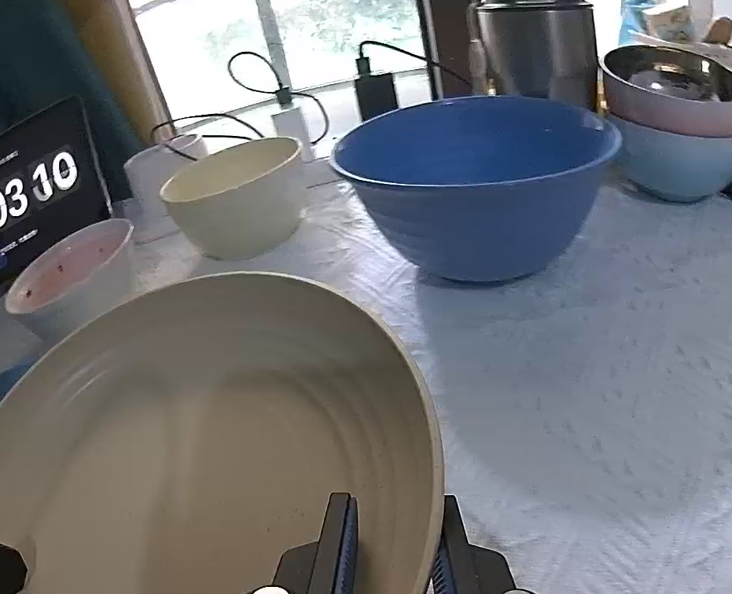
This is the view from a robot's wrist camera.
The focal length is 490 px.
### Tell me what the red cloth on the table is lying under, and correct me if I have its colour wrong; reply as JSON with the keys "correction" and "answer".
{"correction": "The cloth is white, not red.", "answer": "bowls"}

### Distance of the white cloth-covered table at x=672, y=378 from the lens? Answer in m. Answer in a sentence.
Measured from the camera, the white cloth-covered table at x=672, y=378 is 0.197 metres away.

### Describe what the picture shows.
A gripper holds the rim of a large beige bowl over a table with a pale covering, with other bowls, cables and a screen near a bright window.

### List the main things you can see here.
Bowls, cables, metal container, screen, window, gripper

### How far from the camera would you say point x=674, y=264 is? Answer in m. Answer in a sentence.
Looking through the camera, point x=674, y=264 is about 0.263 metres away.

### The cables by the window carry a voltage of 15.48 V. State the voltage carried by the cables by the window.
15.48 V

